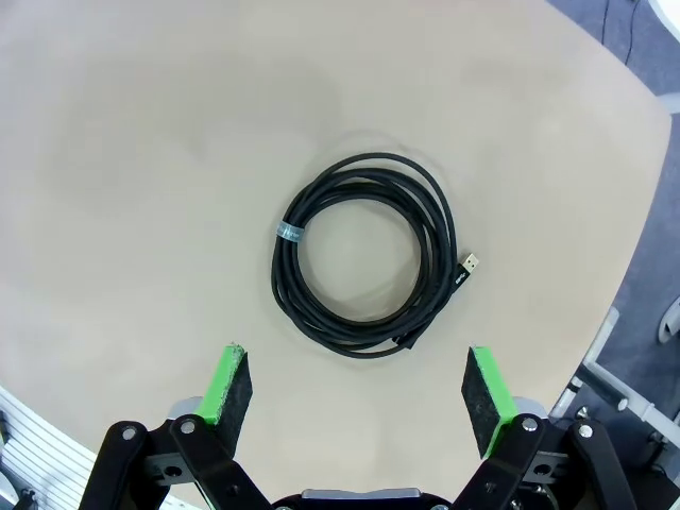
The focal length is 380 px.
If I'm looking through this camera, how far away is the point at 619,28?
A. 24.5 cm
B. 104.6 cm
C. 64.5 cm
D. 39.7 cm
B. 104.6 cm
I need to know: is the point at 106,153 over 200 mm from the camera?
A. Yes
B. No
A. Yes
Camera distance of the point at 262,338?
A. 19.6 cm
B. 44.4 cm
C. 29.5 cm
C. 29.5 cm
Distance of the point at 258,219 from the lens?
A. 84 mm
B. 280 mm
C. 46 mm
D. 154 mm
B. 280 mm
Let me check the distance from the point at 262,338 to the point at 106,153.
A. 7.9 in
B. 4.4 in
A. 7.9 in
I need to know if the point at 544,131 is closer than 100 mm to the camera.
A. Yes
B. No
B. No
